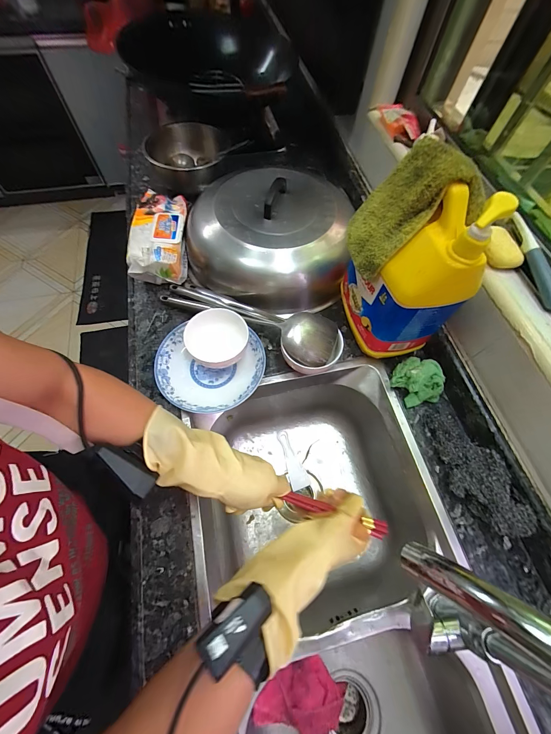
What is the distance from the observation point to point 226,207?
595mm

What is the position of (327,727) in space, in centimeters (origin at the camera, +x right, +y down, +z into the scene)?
(8.4, 58.3, 46.1)

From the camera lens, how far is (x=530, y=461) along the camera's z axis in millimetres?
430

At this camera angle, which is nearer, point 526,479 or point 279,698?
point 526,479

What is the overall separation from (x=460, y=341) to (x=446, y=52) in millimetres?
628

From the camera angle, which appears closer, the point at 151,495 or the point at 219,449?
the point at 219,449

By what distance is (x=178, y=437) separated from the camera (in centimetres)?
33.2

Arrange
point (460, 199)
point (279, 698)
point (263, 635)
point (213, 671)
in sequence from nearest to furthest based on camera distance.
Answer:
point (213, 671), point (263, 635), point (460, 199), point (279, 698)

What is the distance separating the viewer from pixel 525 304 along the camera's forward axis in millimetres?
422

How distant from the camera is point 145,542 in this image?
1.393ft

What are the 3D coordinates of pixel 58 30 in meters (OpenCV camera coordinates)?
(-0.828, -1.286, 1.091)

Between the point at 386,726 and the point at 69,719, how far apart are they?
1.644ft

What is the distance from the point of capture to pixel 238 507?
37.2cm

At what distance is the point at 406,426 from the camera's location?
52.5cm

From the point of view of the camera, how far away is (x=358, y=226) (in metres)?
0.45

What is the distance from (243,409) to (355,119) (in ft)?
2.57

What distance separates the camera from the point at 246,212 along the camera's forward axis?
0.60 meters

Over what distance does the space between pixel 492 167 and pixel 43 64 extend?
1.83 metres

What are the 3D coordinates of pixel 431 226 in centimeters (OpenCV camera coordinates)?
(20.7, -18.7, 38.0)

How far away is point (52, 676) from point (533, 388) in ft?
2.04

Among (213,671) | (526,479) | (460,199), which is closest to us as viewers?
(213,671)

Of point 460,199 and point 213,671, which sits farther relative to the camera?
point 460,199

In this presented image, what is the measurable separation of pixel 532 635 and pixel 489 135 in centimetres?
75.0
